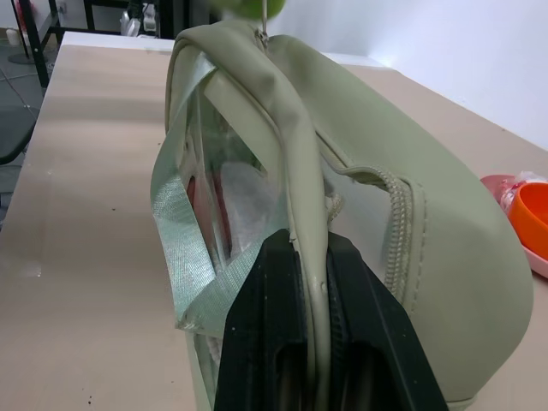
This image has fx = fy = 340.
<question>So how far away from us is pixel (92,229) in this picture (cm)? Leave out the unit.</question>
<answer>26</answer>
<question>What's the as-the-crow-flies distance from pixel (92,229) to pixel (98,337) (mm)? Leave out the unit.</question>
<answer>100</answer>
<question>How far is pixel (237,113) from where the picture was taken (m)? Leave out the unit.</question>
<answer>0.13</answer>
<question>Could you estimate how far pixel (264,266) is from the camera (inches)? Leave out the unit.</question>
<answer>3</answer>
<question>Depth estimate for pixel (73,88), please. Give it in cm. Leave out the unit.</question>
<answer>48</answer>
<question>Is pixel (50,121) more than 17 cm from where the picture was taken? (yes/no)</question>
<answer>yes</answer>
